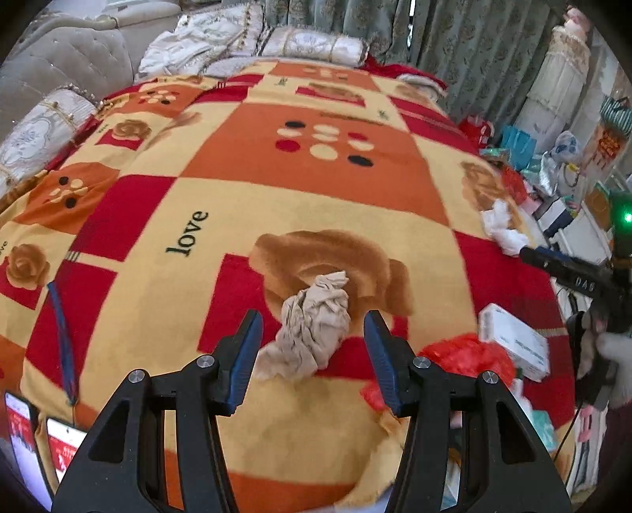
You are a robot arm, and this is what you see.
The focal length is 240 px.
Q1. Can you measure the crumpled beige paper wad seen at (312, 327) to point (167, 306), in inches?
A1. 4.6

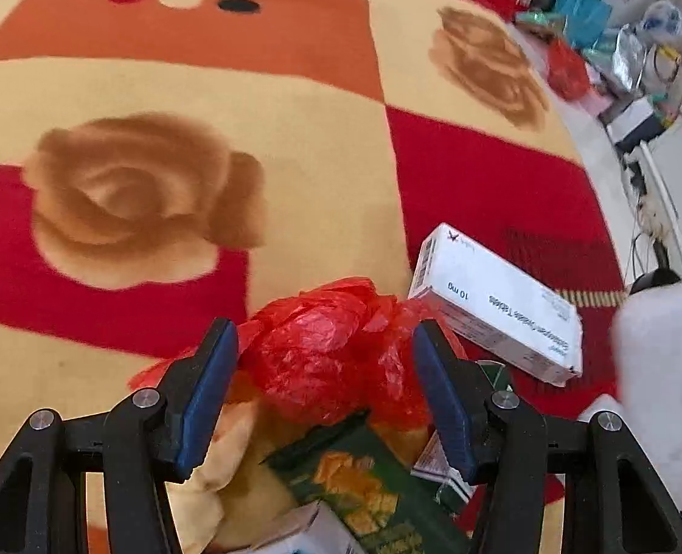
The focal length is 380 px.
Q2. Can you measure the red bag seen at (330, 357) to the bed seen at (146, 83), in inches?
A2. 7.7

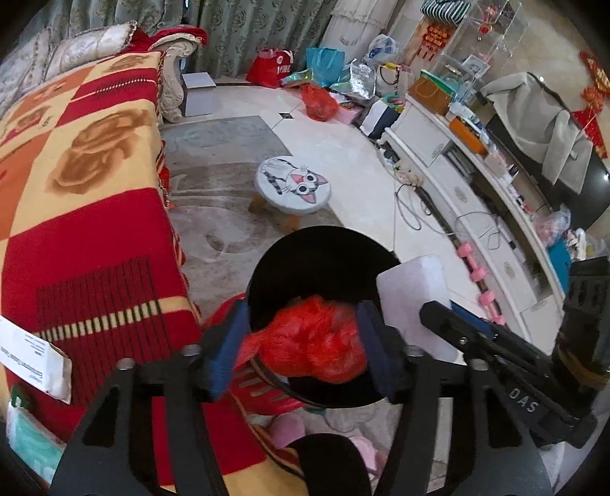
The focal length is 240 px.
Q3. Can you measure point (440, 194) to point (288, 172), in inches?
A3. 39.9

